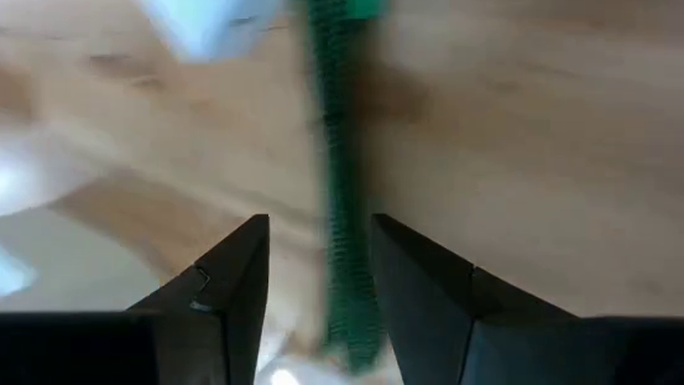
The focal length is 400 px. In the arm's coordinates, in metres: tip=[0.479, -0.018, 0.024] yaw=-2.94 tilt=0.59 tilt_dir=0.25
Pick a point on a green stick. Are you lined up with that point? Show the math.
Green stick: at (333, 175)
Going straight down, the gripper lands at: (377, 191)
Error right in the picture ≈ -0.013 m
Error up in the picture ≈ 0.006 m
Picture right, in the arm's axes = (cos(yaw), sin(yaw)) = (cos(-2.94), sin(-2.94)) = (-0.980, -0.200)
Picture up, in the arm's axes = (-sin(yaw), cos(yaw)) = (0.200, -0.980)
Move = error right · picture right + error up · picture up = -0.013 · (-0.980, -0.200) + 0.006 · (0.200, -0.980) = (0.014, -0.003) m
Target = tip + move = (0.479, -0.018) + (0.014, -0.003) = (0.493, -0.021) m
Distance to move = √(0.014² + (-0.003)²) = 0.014 m
Lined up (within 0.02 m)? 0.014 < 0.02, so yes
